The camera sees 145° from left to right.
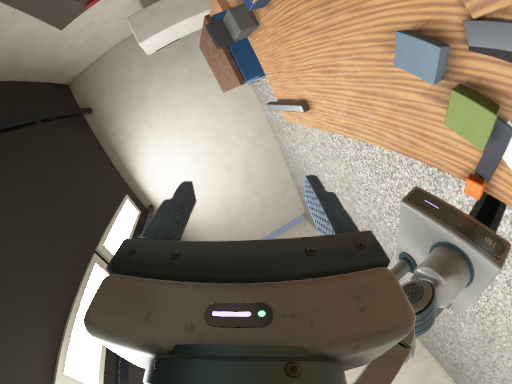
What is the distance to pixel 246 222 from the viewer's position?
5.423 m

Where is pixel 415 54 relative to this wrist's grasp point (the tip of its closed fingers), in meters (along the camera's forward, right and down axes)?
(0.091, 0.333, -0.279)

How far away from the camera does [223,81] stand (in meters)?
1.791

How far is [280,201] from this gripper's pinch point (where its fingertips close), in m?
5.369

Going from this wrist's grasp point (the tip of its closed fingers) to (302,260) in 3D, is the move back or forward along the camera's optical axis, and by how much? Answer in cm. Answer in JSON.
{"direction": "back", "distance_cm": 9.7}

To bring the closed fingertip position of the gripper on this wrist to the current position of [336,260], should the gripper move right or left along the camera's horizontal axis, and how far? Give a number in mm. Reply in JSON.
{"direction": "right", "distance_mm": 34}

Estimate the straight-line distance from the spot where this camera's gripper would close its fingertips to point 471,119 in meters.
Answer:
0.444

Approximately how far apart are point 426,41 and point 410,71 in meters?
0.088

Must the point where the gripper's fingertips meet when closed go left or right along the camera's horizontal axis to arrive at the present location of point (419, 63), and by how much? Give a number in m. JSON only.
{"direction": "right", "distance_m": 0.343}

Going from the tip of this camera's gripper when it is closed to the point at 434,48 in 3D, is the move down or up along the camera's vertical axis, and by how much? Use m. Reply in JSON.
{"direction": "up", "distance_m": 0.268}

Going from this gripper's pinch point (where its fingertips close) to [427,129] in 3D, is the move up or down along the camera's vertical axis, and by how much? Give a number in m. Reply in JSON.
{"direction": "up", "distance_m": 0.168}

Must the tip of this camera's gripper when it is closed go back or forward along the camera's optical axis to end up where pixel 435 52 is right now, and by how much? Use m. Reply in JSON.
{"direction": "forward", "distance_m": 0.045}

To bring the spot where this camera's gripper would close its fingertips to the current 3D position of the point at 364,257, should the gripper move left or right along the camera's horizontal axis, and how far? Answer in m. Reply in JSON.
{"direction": "right", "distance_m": 0.045}

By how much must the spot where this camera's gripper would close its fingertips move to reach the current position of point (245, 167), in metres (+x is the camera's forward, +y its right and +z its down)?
(4.621, -0.243, -0.578)

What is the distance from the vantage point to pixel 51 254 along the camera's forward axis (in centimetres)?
133.3

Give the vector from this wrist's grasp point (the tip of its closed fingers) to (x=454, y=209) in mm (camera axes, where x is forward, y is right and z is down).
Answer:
(174, 509, 47)

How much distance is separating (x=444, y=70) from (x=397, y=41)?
4.87 inches

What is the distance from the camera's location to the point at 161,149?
13.147ft

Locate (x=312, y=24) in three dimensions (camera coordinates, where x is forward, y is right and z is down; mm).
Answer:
(537, 204, -604)

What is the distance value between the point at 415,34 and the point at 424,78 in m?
0.102
